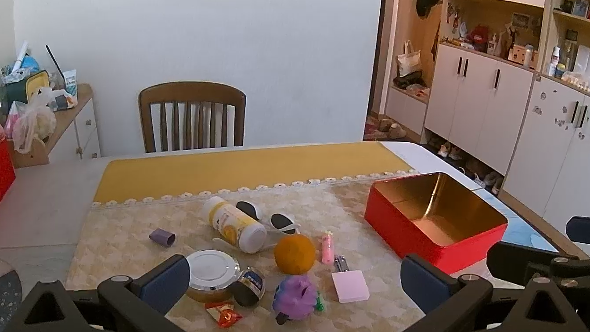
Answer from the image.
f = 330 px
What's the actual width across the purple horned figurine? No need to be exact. Around 5 cm across.
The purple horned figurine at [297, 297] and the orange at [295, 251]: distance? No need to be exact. I'd say 7 cm.
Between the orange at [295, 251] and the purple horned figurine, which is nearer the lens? Closer: the purple horned figurine
